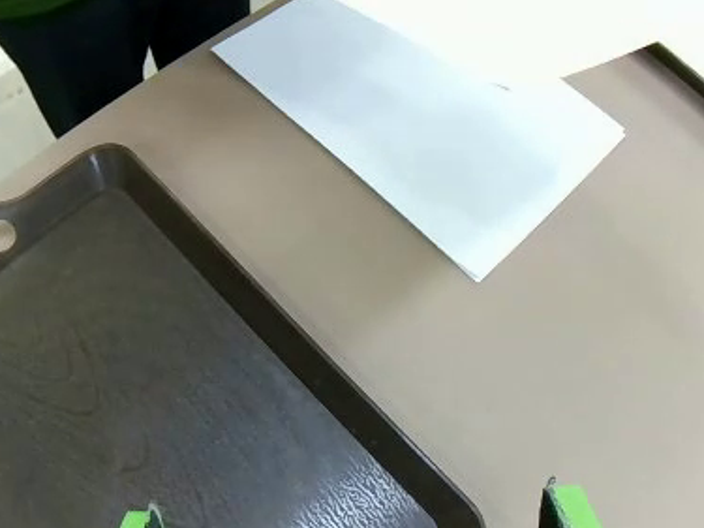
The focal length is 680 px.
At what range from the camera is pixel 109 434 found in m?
0.405

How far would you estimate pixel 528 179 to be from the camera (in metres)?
0.529

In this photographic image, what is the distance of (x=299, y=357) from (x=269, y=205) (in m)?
0.125

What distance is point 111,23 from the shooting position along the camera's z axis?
27.98 inches

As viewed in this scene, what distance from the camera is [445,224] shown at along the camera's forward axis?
0.502 m

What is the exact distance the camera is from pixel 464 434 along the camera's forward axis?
433 millimetres

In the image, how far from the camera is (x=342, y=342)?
45.4cm

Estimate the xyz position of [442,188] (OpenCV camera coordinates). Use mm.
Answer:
(69, -58, 516)

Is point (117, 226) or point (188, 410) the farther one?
point (117, 226)

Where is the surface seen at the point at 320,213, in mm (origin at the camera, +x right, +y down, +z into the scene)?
(-23, -37, 497)

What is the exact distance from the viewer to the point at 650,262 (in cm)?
50.8

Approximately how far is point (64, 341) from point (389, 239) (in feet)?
0.787

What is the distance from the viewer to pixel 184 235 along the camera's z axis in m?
0.459

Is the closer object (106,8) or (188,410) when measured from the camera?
(188,410)

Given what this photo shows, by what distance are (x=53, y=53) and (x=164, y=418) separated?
1.679 ft

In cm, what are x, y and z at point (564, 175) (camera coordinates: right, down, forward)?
(17.3, -7.3, 53.4)

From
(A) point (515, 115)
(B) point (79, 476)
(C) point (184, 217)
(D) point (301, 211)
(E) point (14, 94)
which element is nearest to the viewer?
(B) point (79, 476)

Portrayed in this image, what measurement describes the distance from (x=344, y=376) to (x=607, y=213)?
0.263 meters

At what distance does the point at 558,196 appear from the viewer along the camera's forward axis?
1.721 ft

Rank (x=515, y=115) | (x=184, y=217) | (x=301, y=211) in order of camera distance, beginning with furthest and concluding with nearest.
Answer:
(x=515, y=115), (x=301, y=211), (x=184, y=217)

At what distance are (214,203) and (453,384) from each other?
21.5 centimetres

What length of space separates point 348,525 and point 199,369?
0.138 meters
